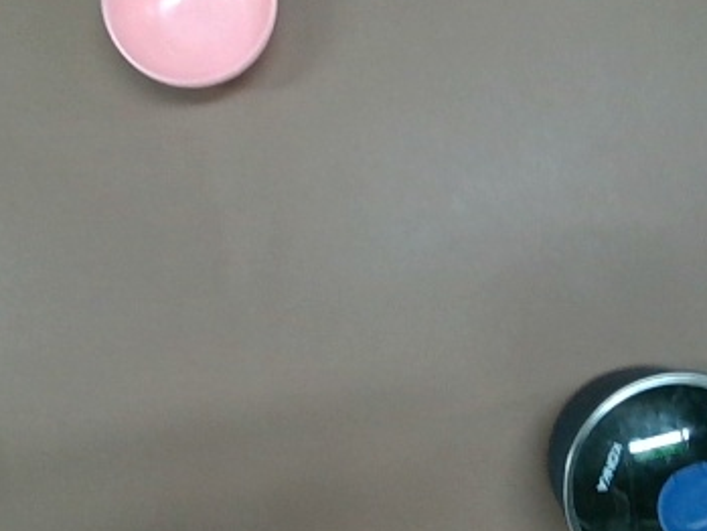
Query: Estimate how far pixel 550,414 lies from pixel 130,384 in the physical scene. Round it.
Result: Roughly 14 in
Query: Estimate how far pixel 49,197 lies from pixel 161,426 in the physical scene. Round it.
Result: Roughly 9 in
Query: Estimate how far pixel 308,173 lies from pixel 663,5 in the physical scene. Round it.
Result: Roughly 13 in
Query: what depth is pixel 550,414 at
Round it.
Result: Roughly 26 in
